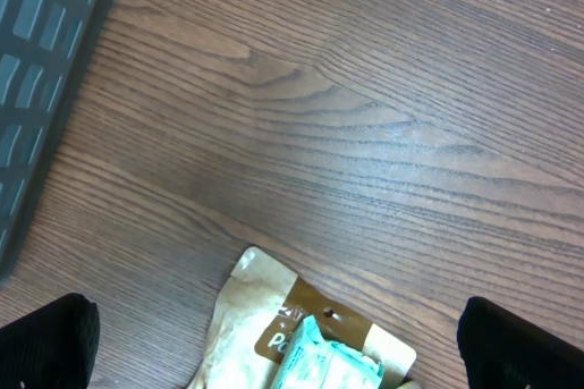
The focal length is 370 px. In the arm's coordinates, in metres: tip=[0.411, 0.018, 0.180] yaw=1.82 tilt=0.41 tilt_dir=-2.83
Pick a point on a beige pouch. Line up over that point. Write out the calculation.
Beige pouch: pixel (269, 298)
Spot straight below the gripper: (274, 219)
Error right in the image ~ -0.003 m
Error up in the image ~ -0.056 m
Image right, in the arm's axes = (cos(yaw), sin(yaw)) = (cos(1.82), sin(1.82)) = (-0.247, 0.969)
Image up, in the arm's axes = (-sin(yaw), cos(yaw)) = (-0.969, -0.247)
Move = error right * image right + error up * image up = -0.003 * (-0.247, 0.969) + (-0.056) * (-0.969, -0.247) = (0.055, 0.011) m
New position = tip + move = (0.411, 0.018) + (0.055, 0.011) = (0.466, 0.029) m
Length of the move = sqrt(0.055**2 + 0.011**2) = 0.056 m
Lined up before moving (within 0.02 m)? 0.056 >= 0.02, so no
